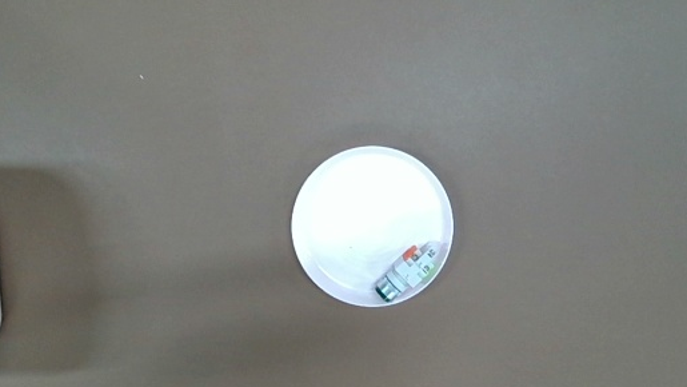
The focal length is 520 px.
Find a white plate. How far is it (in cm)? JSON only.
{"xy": [371, 203], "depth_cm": 60.4}
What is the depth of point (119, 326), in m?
0.631
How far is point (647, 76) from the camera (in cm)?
58.4
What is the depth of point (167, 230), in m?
0.617
